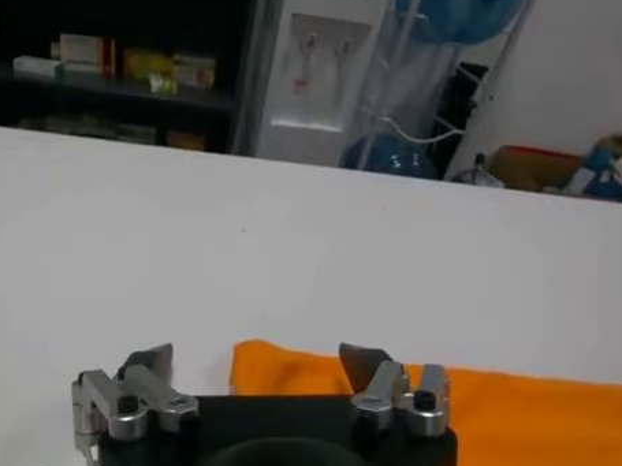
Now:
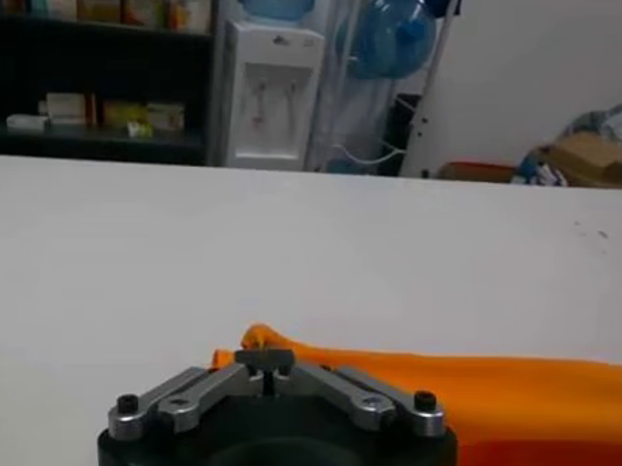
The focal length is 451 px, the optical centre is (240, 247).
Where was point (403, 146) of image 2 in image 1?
[462, 126]
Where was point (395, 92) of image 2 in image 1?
[458, 60]
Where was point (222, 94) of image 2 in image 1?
[261, 50]
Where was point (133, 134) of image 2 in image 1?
[155, 89]
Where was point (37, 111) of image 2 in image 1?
[49, 54]
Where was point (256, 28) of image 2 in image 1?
out of view
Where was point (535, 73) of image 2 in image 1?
out of view
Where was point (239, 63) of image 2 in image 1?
[286, 13]
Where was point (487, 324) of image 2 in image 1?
out of view
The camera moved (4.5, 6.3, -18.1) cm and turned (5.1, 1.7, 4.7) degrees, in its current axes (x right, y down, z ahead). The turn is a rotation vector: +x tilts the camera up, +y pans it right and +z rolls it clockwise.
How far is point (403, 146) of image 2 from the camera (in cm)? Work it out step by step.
Match in image 1: (462, 126)
Lens distortion: small
Without the rotation = (462, 126) rotated by (-5.1, -1.7, -4.7) degrees = (433, 153)
Parallax in x = 433 - 403 = 30 px
Pixels from centre = 433 - 240 = 193 px
Depth = (focal length * move right - pixels from centre * move ahead) / parallax = (451 * 4.5 - 193 * (-18.1)) / 30 = (2029.5 - (-3493.3)) / 30 = 5522.8 / 30 = 184.1 cm
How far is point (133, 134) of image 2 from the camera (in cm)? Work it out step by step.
Match in image 1: (155, 89)
Lens distortion: small
Without the rotation = (155, 89) rotated by (-5.1, -1.7, -4.7) degrees = (133, 140)
Parallax in y = 140 - 134 = 6 px, too small to triangulate
Estimated depth ~ 163.4 cm
